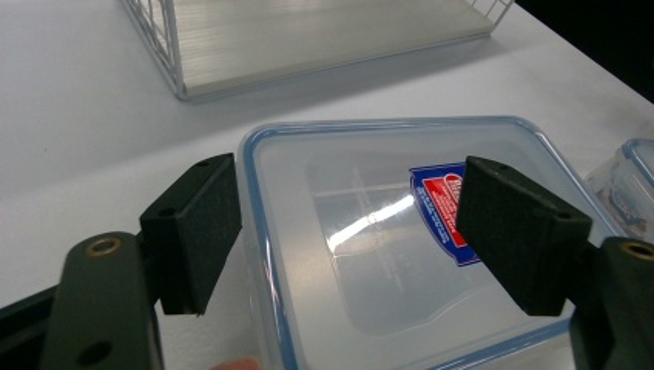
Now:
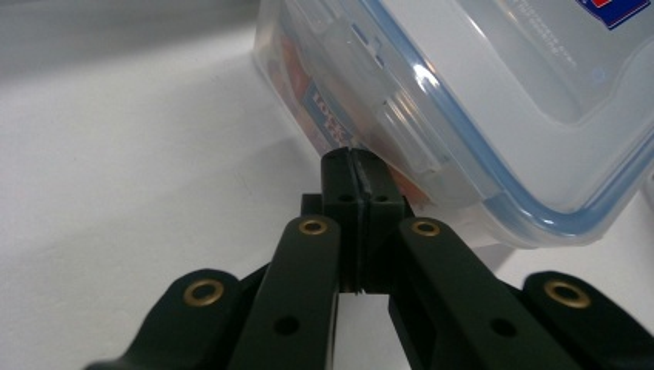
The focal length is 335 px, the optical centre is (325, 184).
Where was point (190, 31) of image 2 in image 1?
[302, 104]
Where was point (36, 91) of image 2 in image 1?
[243, 131]
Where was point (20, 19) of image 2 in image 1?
[234, 102]
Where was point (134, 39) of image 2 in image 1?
[278, 108]
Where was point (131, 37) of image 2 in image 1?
[277, 108]
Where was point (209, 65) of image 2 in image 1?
[313, 119]
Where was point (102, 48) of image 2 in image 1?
[266, 113]
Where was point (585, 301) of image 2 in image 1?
on the gripper
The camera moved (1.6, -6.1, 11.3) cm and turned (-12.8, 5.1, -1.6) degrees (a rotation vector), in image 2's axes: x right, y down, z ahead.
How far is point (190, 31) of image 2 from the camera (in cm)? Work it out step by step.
Same point in image 1: (302, 104)
Lens distortion: small
Corrected for the turn = (302, 104) rotated by (12.8, -5.1, 1.6) degrees = (272, 16)
Shift in x = 272 − 190 = 82 px
Pixels from centre = 272 − 325 = -53 px
Depth = (focal length × move right − pixels from centre × move ahead) ÷ shift = (335 × 1.6 − (-53) × 11.3) ÷ 82 = (536 − (-598.9)) ÷ 82 = 1134.9 ÷ 82 = 13.8 cm
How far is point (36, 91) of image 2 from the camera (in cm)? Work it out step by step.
Same point in image 1: (243, 131)
Lens distortion: small
Corrected for the turn = (243, 131) rotated by (12.8, -5.1, 1.6) degrees = (207, 44)
Shift in x = 207 − 36 = 171 px
Pixels from centre = 207 − 325 = -118 px
Depth = (focal length × move right − pixels from centre × move ahead) ÷ shift = (335 × 1.6 − (-118) × 11.3) ÷ 171 = (536 − (-1333.4)) ÷ 171 = 1869.4 ÷ 171 = 10.9 cm
